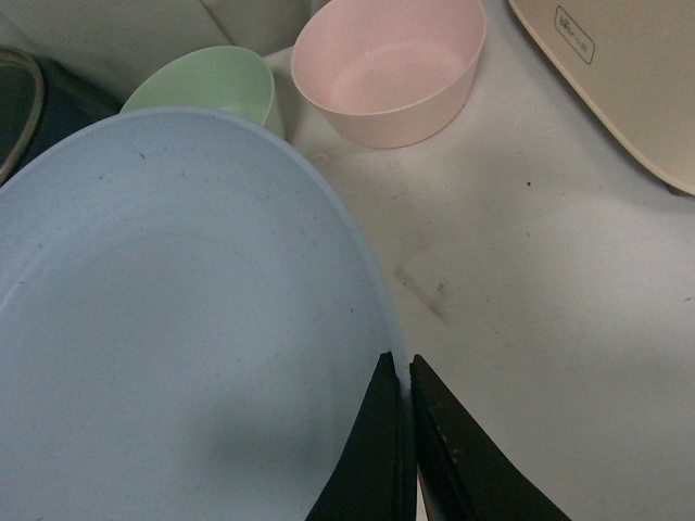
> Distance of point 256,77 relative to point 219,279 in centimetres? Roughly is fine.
Somewhere around 20 centimetres.
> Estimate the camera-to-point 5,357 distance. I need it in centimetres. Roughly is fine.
The camera is 16 centimetres from point 5,357.
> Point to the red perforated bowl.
This photo doesn't show any red perforated bowl.
